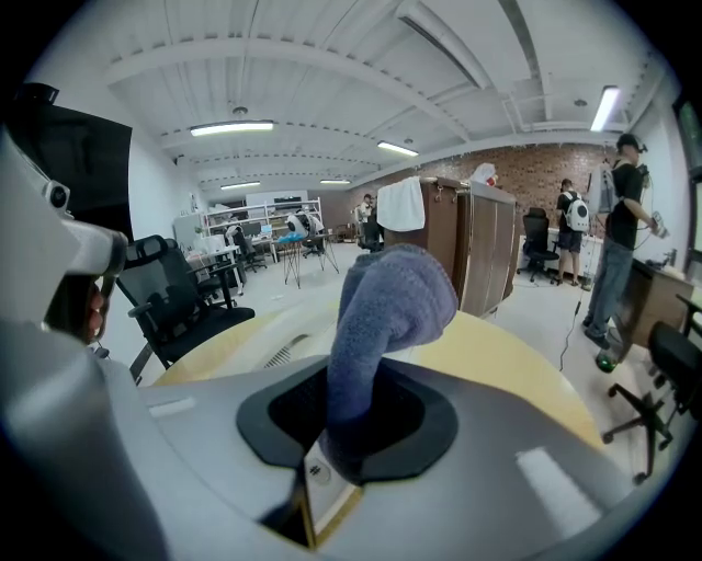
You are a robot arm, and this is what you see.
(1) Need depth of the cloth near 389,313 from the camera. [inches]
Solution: 3.0 inches
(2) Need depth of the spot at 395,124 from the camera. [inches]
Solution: 100.6 inches
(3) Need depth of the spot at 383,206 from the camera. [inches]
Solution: 33.3 inches
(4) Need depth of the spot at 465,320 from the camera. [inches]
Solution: 10.6 inches
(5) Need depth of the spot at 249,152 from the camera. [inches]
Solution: 116.5 inches
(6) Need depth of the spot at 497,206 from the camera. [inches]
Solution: 31.8 inches
